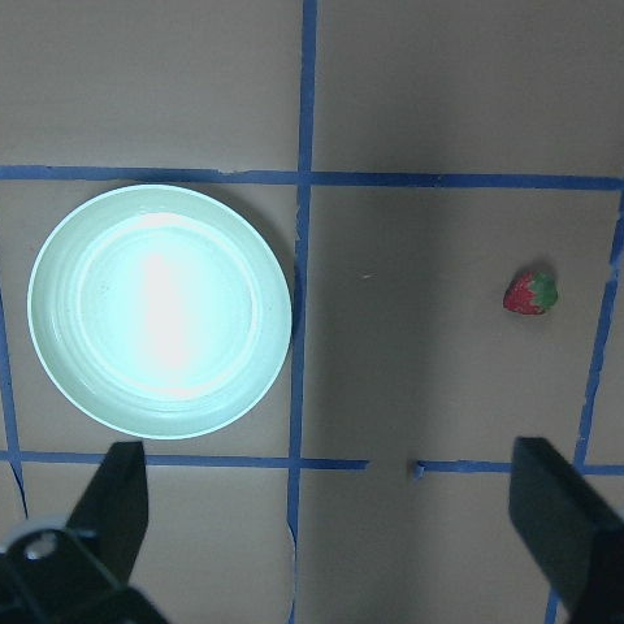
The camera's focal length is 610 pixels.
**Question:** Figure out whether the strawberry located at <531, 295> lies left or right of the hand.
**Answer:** right

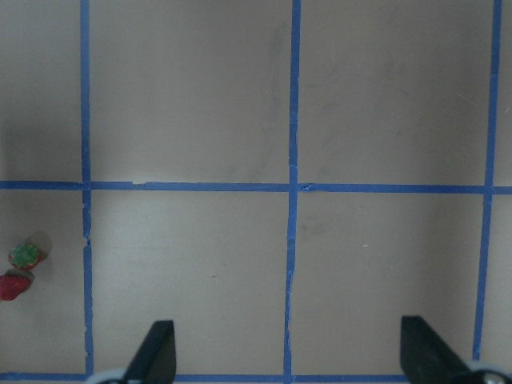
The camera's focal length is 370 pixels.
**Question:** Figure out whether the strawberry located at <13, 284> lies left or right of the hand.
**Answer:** left

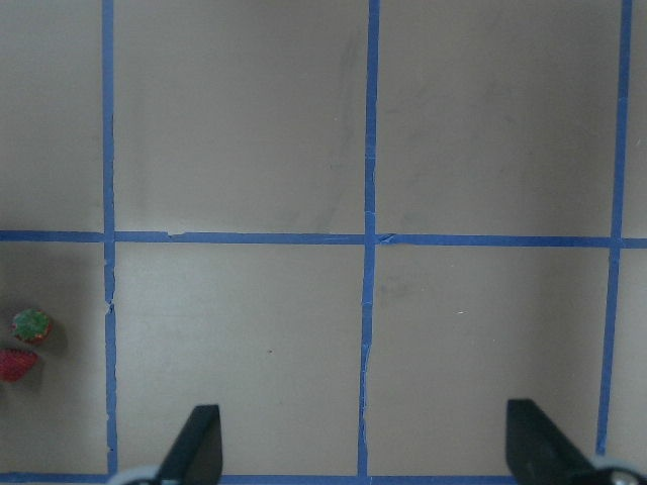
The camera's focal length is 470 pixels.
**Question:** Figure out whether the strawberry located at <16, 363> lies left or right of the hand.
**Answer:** left

